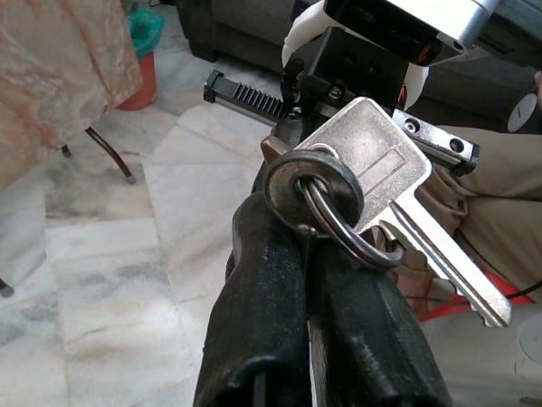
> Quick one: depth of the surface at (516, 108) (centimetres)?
102.0
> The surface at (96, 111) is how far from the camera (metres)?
1.043
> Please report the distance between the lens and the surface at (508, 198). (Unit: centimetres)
61.1
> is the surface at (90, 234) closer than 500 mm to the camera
no
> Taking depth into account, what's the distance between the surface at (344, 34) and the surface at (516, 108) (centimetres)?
114.1
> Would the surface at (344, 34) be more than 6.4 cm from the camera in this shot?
yes
